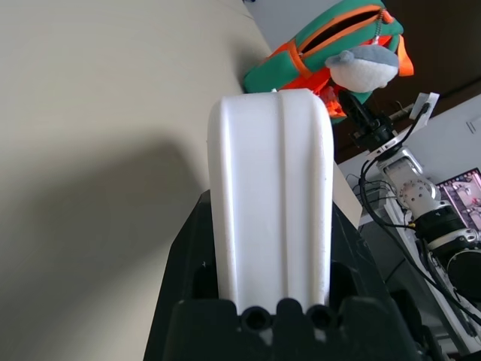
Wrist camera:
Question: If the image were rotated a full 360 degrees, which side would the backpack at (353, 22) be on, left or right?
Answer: right

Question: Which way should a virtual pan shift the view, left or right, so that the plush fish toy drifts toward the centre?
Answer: right

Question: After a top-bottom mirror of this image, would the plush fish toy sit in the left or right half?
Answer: right

